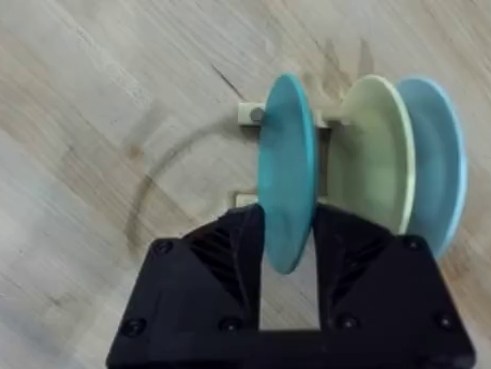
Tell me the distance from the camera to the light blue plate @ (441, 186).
About 18.9 centimetres.
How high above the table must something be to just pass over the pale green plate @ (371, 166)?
About 12.1 centimetres.
